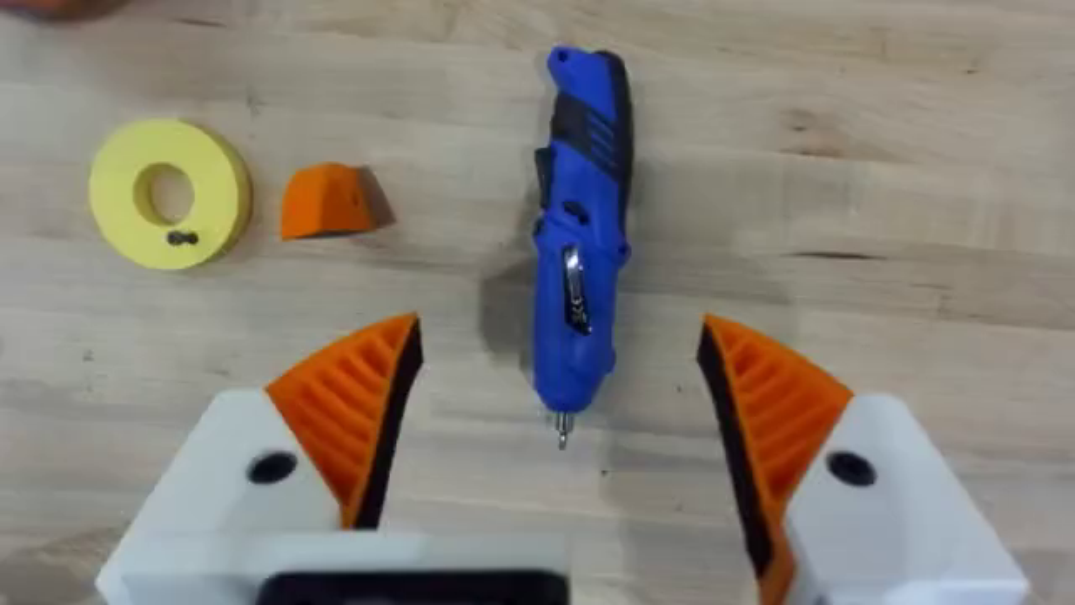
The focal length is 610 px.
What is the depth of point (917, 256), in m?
0.381
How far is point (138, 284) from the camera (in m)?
0.387
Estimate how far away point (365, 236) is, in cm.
38.2
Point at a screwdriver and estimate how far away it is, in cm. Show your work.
Position in the image: (578, 244)
Endpoints: (578, 412), (585, 51)
Span in pixels = √((585 − 578)² + (412 − 51)²) = 361 px
True span ≈ 20.2 cm
Depth = focal length × true span ÷ span in pixels = 610 × 20.2 ÷ 361 = 34.1 cm
